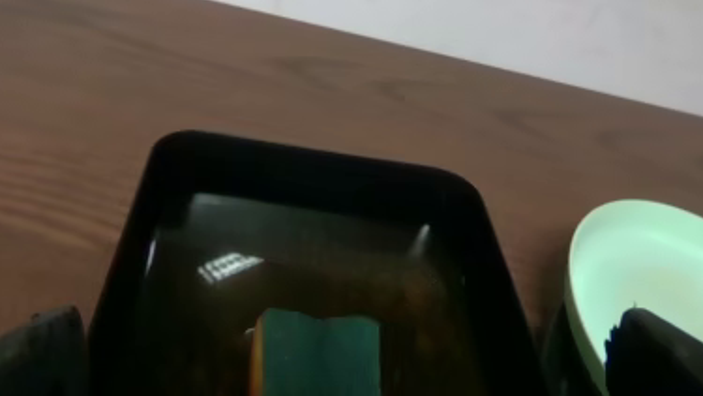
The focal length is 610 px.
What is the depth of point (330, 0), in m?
0.588
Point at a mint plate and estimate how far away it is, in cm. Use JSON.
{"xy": [702, 303], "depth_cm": 35.0}
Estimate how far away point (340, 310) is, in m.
0.309
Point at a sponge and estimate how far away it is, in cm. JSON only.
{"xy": [317, 387], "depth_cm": 23.8}
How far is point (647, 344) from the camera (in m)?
0.082
